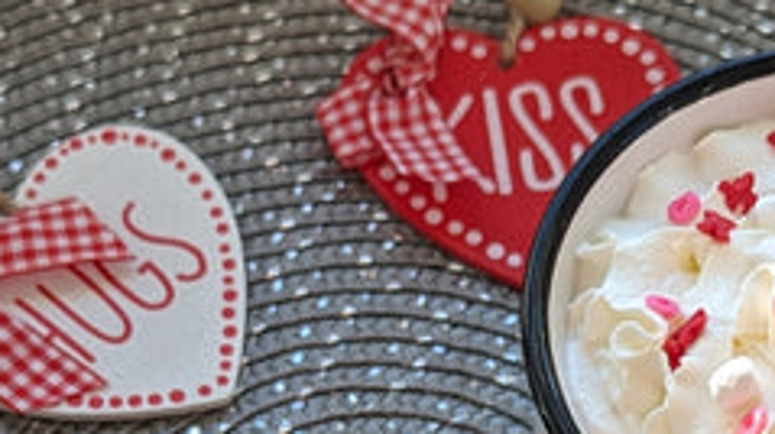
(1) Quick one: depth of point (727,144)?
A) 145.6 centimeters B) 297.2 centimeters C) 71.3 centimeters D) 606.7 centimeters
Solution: C)
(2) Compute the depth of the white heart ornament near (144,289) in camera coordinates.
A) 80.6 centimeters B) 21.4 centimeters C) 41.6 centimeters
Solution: A)
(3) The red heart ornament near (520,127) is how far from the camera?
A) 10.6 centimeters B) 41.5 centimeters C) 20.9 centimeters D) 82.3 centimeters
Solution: D)
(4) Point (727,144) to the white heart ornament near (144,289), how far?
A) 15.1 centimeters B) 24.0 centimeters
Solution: A)
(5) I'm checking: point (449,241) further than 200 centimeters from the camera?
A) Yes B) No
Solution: B)
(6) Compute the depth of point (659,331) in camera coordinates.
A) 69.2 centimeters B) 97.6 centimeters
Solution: A)
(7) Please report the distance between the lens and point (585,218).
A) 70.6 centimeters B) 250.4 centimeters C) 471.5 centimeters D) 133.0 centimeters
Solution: A)
